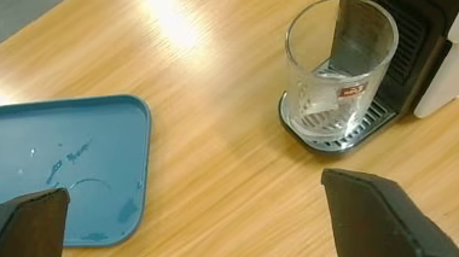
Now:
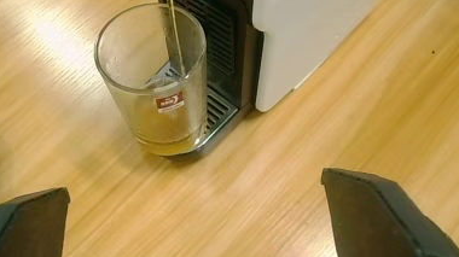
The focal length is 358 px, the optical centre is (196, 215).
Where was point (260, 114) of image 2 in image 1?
[415, 119]
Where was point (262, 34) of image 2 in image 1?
[451, 45]
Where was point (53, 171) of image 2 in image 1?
[202, 152]
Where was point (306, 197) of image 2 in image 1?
[455, 211]
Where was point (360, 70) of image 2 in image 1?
out of view
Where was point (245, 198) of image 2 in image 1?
hidden
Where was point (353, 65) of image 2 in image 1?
out of view
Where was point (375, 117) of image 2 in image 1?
out of view
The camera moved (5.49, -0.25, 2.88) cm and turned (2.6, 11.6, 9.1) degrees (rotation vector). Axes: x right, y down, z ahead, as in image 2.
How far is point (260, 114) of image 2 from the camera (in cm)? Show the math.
Same point in image 1: (415, 119)
Lens distortion: small
With the camera's turn undone = (415, 119) rotated by (-2.6, -11.6, -9.1) degrees = (309, 119)
Shift in x = 309 − 260 = 49 px
Pixels from centre = 309 − 196 = 113 px
Depth = (focal length × move right − pixels from centre × move ahead) / shift = (358 × 5.49 − 113 × 2.88) / 49 = (1965.42 − 325.44) / 49 = 1639.98 / 49 = 33.5 cm
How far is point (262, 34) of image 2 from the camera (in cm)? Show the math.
Same point in image 1: (451, 45)
Lens distortion: small
With the camera's turn undone = (451, 45) rotated by (-2.6, -11.6, -9.1) degrees = (327, 53)
Shift in x = 327 − 262 = 65 px
Pixels from centre = 327 − 196 = 131 px
Depth = (focal length × move right − pixels from centre × move ahead) / shift = (358 × 5.49 − 131 × 2.88) / 65 = (1965.42 − 377.28) / 65 = 1588.14 / 65 = 24.4 cm
